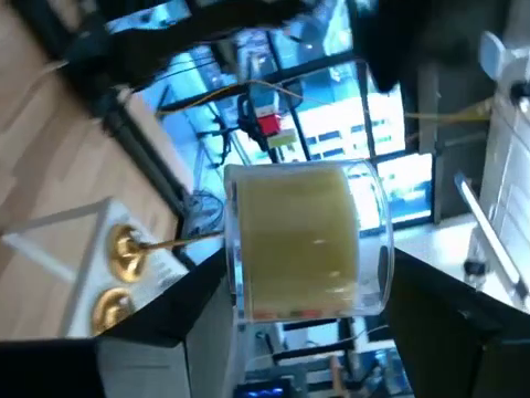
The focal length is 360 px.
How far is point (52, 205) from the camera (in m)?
0.508
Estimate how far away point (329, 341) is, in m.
3.851
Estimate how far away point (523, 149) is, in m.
3.861
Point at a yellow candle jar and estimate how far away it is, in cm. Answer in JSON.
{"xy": [308, 263], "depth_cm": 9.7}
